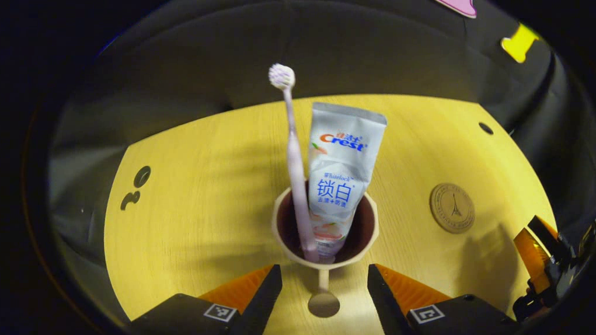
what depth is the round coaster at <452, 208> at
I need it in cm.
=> 19.6 centimetres
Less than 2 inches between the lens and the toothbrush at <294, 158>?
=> No
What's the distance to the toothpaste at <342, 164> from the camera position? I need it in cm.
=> 10.9 centimetres
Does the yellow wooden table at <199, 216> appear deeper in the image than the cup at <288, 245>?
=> Yes
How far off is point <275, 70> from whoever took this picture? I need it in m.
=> 0.109 metres
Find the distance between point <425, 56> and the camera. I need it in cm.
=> 23.2 centimetres
